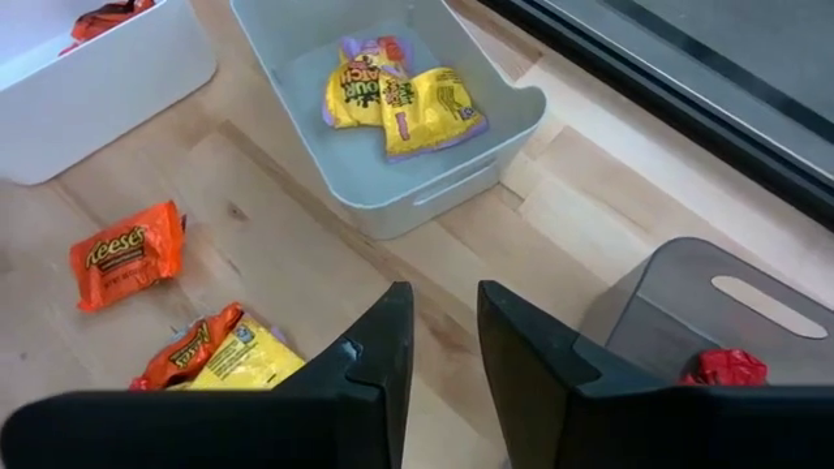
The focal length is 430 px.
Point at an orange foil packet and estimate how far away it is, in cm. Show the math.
Pixel: (127, 252)
Endpoints: (75, 280), (183, 231)
Apparent span = sqrt((183 - 75)^2 + (280 - 231)^2) = 119 px
True span ≈ 8.0 cm
Depth = focal length * true span / apparent span = 430 * 8.0 / 119 = 28.9 cm
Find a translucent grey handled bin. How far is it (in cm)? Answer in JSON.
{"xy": [730, 326], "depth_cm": 25.6}
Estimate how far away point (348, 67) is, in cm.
32.8
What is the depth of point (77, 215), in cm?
31.0
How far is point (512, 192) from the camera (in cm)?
31.4
